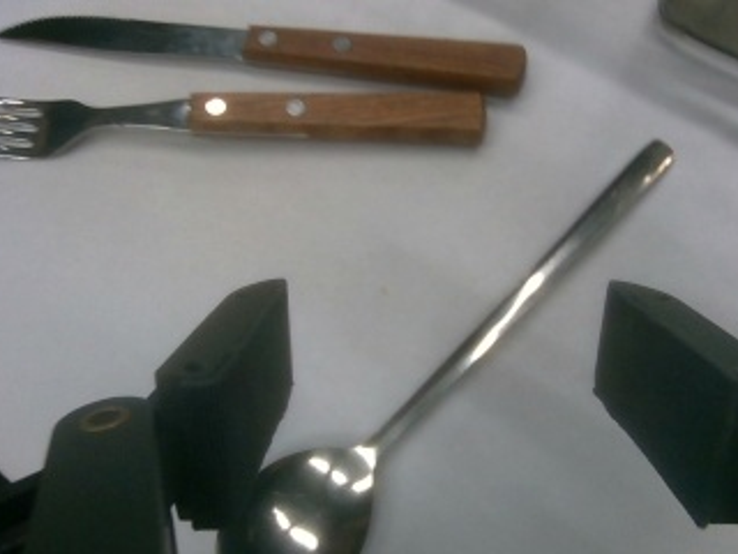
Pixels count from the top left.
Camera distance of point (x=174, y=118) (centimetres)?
Around 17.5 centimetres.
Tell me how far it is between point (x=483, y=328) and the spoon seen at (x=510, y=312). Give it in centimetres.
The distance is about 1.0 centimetres.
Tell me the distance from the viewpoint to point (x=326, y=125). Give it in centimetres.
About 16.2 centimetres from the camera.
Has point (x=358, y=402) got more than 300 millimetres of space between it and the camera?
no
